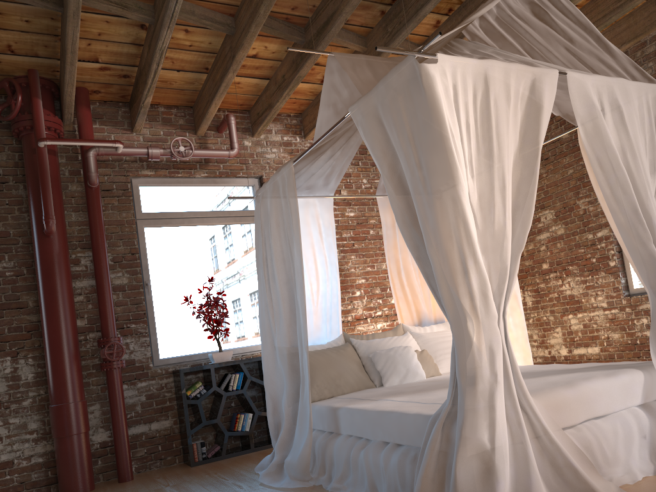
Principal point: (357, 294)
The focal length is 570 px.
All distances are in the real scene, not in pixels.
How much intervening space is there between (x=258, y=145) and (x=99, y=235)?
6.23 ft

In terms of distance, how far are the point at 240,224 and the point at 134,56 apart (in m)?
1.81

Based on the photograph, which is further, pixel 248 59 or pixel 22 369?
pixel 248 59

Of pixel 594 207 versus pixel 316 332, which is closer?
pixel 316 332

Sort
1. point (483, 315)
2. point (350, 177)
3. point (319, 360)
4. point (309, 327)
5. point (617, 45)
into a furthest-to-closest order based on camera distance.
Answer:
1. point (350, 177)
2. point (617, 45)
3. point (309, 327)
4. point (319, 360)
5. point (483, 315)

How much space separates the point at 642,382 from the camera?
310 cm

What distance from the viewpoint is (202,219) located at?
5561 mm

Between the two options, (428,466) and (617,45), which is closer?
(428,466)

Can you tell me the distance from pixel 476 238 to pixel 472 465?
37.7 inches

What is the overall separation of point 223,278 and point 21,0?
2758 mm

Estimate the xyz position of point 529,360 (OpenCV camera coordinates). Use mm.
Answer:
(1413, 533, 4598)

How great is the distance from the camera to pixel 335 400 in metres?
3.91

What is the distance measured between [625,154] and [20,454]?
15.9 ft

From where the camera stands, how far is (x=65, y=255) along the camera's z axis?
464 cm

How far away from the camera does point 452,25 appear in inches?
188

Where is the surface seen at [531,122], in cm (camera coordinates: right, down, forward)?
(85, -84, 275)

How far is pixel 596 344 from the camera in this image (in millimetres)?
5970

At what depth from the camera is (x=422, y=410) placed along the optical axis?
9.41 ft

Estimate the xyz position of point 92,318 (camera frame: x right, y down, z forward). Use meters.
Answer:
(-2.29, 0.20, 4.91)

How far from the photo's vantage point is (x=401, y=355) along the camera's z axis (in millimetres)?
4325

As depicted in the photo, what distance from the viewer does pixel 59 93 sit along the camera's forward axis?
191 inches

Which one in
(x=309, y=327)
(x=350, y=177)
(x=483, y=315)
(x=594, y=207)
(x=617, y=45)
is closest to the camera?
(x=483, y=315)

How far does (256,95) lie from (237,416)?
3096mm
